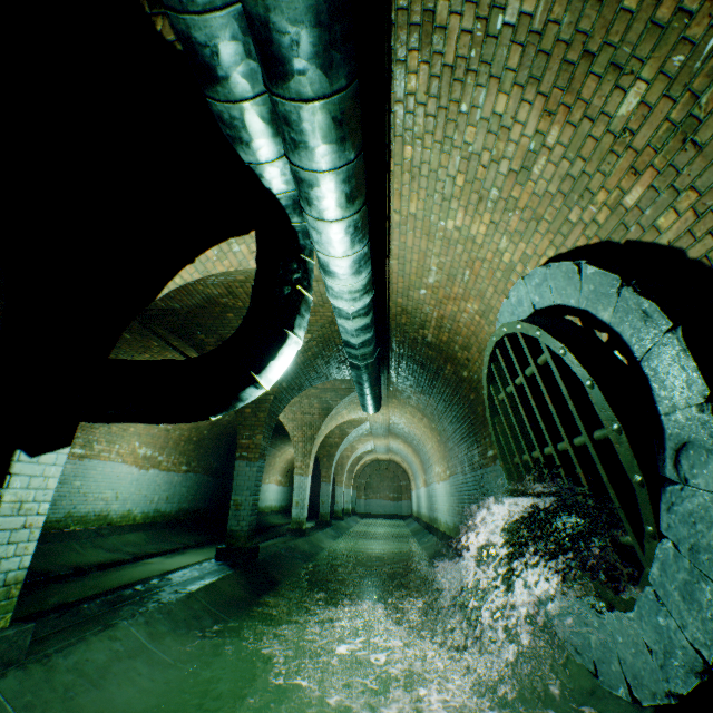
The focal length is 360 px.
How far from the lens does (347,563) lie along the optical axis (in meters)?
9.80

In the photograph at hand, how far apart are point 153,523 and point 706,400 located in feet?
45.6

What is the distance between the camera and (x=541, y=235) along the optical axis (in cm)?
328

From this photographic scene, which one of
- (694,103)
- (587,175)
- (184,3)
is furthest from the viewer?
(587,175)

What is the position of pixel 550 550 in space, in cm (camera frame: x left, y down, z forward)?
(-199, 199, 365)

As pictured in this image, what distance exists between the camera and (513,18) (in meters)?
2.28

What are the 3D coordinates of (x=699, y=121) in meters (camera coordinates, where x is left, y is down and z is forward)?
(-1.81, -1.24, 1.88)

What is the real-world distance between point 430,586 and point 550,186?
22.9ft

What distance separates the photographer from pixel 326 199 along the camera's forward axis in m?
2.86

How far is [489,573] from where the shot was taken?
6.25m

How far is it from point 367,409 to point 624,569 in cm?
725

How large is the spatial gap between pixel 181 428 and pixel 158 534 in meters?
3.39

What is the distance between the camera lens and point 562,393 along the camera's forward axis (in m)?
3.06

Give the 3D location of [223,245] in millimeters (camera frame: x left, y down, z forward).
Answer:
(1543, -1285, 4133)

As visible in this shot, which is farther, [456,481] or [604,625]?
[456,481]

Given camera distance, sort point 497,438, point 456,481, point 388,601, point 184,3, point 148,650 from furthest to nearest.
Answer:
1. point 456,481
2. point 388,601
3. point 497,438
4. point 148,650
5. point 184,3

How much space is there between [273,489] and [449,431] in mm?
17737

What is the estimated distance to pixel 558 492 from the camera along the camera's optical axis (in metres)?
3.32

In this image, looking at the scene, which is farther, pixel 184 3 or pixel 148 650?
pixel 148 650

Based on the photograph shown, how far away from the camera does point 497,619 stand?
4.48 m

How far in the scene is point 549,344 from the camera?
2.75 meters

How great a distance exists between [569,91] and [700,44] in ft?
2.34
